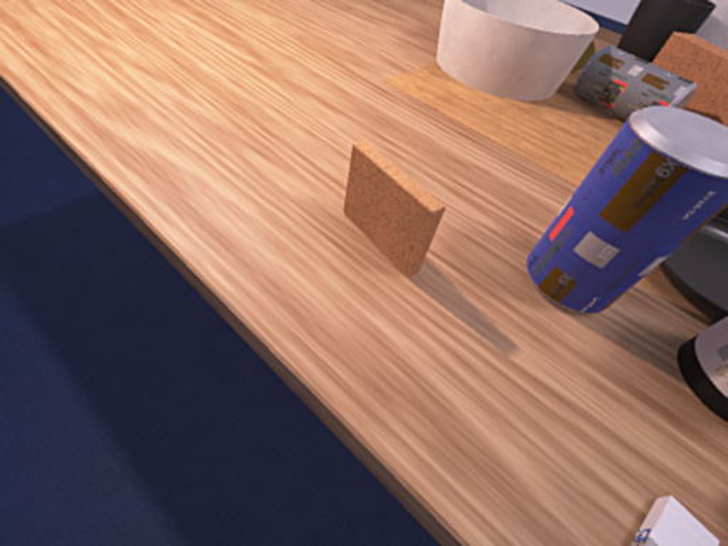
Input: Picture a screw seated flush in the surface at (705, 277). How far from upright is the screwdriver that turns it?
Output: 0°
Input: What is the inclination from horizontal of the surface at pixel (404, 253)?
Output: 90°
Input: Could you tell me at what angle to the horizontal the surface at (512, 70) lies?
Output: 82°
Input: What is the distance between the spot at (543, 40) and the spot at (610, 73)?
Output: 4.5 inches
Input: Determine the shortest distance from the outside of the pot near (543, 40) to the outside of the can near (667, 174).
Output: 10.7 inches
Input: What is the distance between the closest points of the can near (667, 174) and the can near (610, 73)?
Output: 11.4 inches
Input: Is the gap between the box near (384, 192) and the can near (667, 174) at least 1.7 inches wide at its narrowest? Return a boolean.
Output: true
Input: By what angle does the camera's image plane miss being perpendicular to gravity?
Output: 41°
